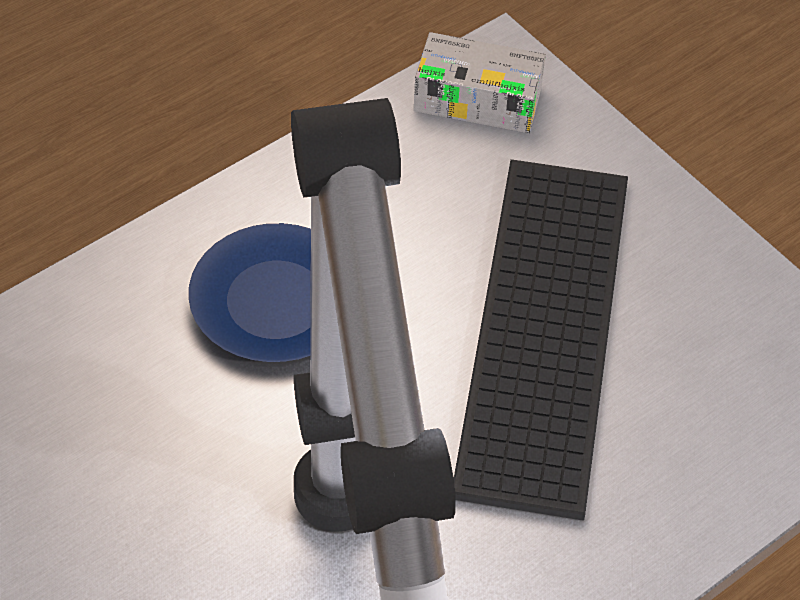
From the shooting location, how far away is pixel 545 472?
1803 mm

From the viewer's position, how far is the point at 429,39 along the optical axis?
2094 millimetres

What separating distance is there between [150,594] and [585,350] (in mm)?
501

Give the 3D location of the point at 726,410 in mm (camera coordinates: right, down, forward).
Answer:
(328, 111, 1872)

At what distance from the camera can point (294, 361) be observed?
6.213ft

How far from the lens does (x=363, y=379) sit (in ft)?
4.263

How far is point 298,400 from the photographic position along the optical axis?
1.664 m

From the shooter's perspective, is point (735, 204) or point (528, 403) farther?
point (735, 204)

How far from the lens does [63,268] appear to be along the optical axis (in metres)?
1.957

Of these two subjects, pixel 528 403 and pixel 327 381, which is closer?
pixel 327 381

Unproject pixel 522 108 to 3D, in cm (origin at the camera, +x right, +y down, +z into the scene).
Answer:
(13.5, -21.1, 205.9)

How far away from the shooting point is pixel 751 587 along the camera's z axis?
2.605m

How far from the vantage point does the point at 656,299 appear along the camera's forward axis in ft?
6.410

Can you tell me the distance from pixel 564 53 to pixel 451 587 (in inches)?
64.87

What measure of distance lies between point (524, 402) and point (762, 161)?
136.1cm

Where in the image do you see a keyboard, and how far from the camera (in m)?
(542, 342), 1.899 m

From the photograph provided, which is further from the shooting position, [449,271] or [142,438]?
[449,271]

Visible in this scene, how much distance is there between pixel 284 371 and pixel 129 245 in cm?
23.3
